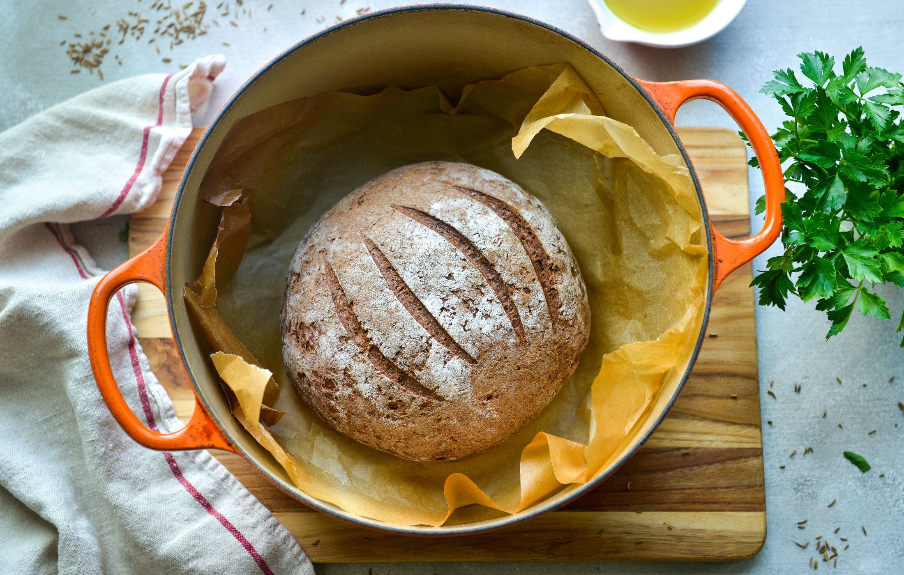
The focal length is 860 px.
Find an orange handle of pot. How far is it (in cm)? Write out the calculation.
Position in the image: (104, 373)
Edge pixels: (113, 270), (173, 450)
Size in the image = √((173 − 113)² + (450 − 270)²) = 190 px
Physical size ≈ 8.6 cm
Depth = focal length × physical size ÷ size in the image = 860 × 8.6 ÷ 190 = 38.9 cm
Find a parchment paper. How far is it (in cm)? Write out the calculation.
Position in the image: (590, 212)
Edge pixels: (207, 267), (702, 288)
Size in the image = √((702 − 207)² + (288 − 267)²) = 495 px
Physical size ≈ 26.9 cm
Depth = focal length × physical size ÷ size in the image = 860 × 26.9 ÷ 495 = 46.7 cm
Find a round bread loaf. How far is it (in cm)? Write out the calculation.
Position in the image: (433, 311)
Edge pixels: (289, 376), (568, 249)
Size in the image = √((568 − 289)² + (376 − 249)²) = 307 px
Physical size ≈ 15.6 cm
Depth = focal length × physical size ÷ size in the image = 860 × 15.6 ÷ 307 = 43.7 cm
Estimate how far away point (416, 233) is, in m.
0.436
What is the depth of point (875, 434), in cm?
49.1
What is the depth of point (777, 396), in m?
0.491
